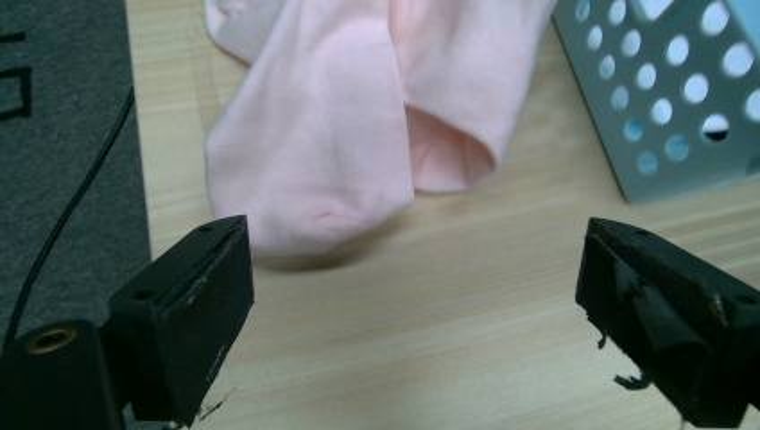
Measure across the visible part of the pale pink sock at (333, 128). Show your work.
True size ≈ 7.1 cm
Edges: (214, 128), (405, 128)
Apparent size = 405 - 214 = 191 px
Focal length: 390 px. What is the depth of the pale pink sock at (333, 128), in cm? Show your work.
Depth = focal length * true size / apparent size = 390 * 7.1 / 191 = 14.5 cm
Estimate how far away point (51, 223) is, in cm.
78.2
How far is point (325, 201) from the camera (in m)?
0.15
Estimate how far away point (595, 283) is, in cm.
8.8
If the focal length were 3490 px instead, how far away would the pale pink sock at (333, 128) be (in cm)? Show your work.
Depth = focal length * true size / apparent size = 3490 * 7.1 / 191 = 129.7 cm
